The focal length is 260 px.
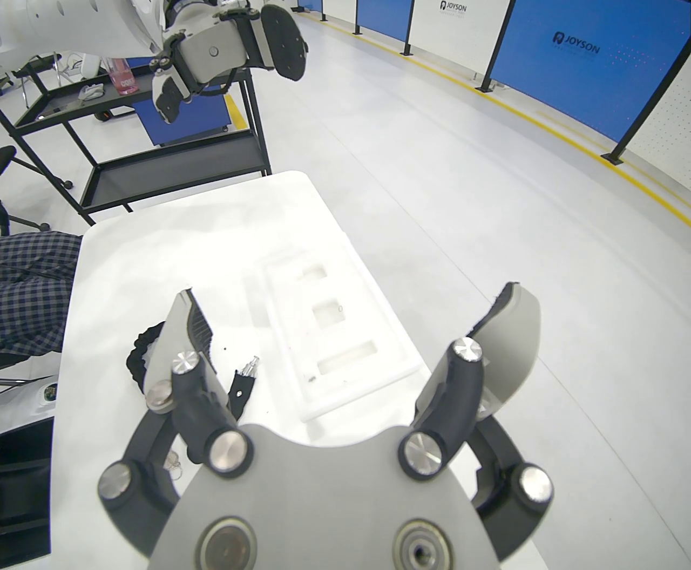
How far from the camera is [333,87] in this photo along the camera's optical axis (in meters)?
2.85

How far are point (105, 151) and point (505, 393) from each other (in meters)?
2.88

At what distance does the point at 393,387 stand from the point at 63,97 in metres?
1.57

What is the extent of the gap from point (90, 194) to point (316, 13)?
6228 mm

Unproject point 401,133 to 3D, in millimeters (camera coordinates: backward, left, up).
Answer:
(-2182, -542, 1146)

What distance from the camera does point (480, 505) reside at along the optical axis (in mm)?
63

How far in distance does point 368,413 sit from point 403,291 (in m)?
0.90

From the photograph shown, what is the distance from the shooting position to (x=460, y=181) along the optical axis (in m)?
1.78

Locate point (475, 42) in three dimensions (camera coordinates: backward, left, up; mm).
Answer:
(-2656, -1510, 2452)

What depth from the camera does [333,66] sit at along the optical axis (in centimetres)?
332.3

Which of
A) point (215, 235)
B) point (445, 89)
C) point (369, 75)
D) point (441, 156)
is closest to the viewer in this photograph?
point (215, 235)

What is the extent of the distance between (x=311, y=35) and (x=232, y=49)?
542.5cm

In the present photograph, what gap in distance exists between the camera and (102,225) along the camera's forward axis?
635mm

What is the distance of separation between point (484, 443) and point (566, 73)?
326.7 centimetres

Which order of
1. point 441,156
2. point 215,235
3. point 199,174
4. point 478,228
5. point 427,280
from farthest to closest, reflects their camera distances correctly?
point 441,156 → point 478,228 → point 427,280 → point 199,174 → point 215,235

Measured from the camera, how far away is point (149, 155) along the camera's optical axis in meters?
1.22

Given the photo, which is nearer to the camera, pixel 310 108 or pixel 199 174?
pixel 199 174

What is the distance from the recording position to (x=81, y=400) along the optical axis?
391 mm

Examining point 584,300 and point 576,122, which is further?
point 576,122

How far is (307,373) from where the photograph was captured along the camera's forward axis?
1.292 feet

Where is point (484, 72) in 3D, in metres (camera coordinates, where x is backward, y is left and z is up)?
(-2.724, -1.625, 2.164)

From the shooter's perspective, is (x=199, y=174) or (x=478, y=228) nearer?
(x=199, y=174)

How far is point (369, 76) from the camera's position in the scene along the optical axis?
9.961 feet
